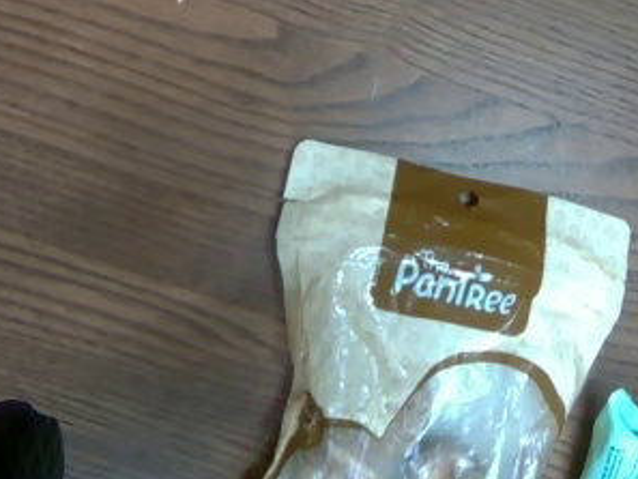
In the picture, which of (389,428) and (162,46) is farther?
(162,46)

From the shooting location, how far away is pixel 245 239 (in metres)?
0.307

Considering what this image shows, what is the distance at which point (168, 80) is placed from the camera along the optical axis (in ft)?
0.998

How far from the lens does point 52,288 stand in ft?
1.006

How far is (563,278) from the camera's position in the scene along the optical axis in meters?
0.290

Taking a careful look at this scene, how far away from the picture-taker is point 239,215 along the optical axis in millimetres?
306

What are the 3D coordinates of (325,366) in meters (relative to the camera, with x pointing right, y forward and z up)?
(0.003, 0.276, -0.049)

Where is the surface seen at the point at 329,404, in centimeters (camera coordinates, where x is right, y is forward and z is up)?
(0.5, 27.4, -6.3)

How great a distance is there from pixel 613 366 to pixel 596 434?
0.036 metres

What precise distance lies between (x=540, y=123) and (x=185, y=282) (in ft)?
0.563

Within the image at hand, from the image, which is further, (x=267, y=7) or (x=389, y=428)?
(x=267, y=7)

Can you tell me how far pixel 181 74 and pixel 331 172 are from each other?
0.079 m

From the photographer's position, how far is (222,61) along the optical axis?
304 millimetres

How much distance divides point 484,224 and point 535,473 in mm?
107

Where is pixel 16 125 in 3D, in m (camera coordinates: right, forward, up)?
(-0.127, 0.304, 0.048)

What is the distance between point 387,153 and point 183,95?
9.2cm

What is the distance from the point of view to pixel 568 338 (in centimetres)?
29.2

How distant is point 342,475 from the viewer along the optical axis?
0.906 ft

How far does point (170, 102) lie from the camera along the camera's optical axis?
0.305m

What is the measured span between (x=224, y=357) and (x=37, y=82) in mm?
141
